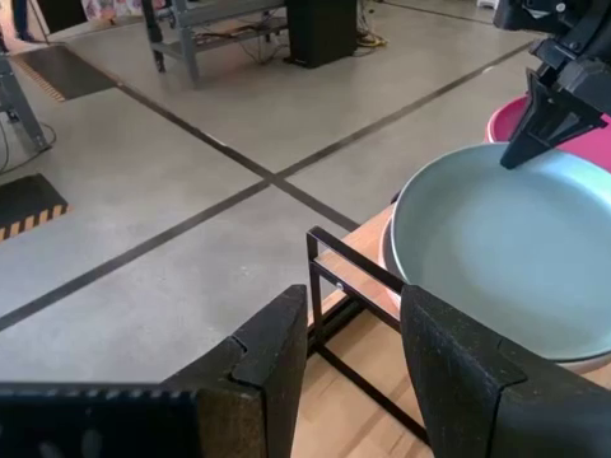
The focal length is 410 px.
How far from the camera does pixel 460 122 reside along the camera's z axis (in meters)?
2.778

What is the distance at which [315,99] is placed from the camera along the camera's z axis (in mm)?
3149

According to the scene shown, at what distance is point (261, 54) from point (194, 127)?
63.00 inches

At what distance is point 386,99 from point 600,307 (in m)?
3.031

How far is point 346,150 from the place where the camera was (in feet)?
8.353

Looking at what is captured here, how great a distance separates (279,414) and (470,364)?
3.3cm

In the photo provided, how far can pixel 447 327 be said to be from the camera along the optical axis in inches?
3.08

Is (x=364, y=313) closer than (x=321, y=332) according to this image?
No

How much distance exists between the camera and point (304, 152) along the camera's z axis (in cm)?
254.7

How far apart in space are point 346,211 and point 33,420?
2030 millimetres

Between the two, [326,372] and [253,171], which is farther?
[253,171]

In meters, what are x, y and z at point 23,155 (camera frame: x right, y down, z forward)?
(-1.741, -0.452, 2.599)

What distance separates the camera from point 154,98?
3246mm

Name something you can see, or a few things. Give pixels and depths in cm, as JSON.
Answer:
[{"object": "cream plate", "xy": [600, 360], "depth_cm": 23.6}]

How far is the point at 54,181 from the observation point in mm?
2362

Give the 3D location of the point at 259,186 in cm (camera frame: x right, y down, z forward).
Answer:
(-25.1, -23.1, 226.4)

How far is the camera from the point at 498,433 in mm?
59

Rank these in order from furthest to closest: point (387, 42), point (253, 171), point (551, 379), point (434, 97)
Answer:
1. point (387, 42)
2. point (434, 97)
3. point (253, 171)
4. point (551, 379)
